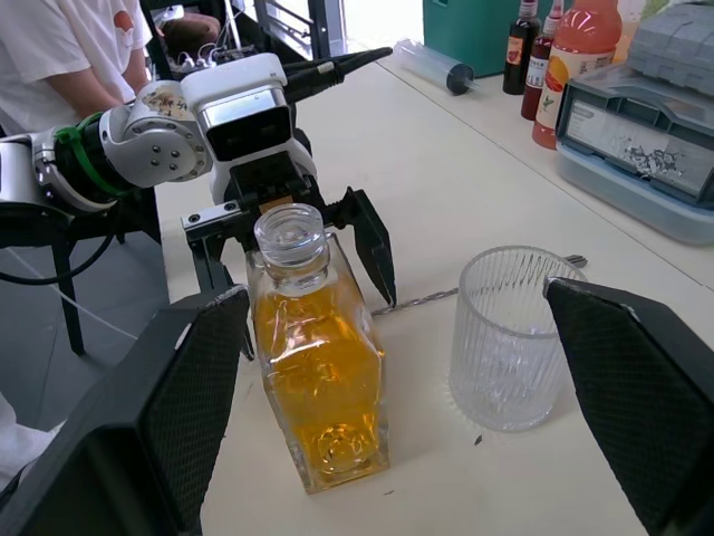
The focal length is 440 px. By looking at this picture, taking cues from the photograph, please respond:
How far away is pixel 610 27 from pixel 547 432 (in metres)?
0.402

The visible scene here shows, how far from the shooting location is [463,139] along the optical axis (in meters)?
0.536

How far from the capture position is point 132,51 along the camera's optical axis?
0.998 meters

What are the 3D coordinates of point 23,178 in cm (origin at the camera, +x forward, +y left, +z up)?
(29.9, 23.1, 6.0)

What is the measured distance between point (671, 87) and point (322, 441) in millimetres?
430

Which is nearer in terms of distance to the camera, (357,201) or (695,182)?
(357,201)

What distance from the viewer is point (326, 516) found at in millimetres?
234

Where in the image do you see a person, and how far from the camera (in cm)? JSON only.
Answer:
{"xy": [67, 56], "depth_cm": 85.7}

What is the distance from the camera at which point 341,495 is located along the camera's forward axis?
24.1cm

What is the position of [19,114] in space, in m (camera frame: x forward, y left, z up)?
(0.894, 0.701, 0.312)

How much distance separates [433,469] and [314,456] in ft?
0.245

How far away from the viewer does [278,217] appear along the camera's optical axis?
0.176 meters

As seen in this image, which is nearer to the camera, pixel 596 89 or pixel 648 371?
pixel 648 371

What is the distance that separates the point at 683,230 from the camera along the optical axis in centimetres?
36.2

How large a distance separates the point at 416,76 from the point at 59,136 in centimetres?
54.1

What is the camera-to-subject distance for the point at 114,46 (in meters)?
0.935

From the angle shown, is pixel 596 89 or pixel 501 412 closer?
pixel 501 412

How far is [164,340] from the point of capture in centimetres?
6.7
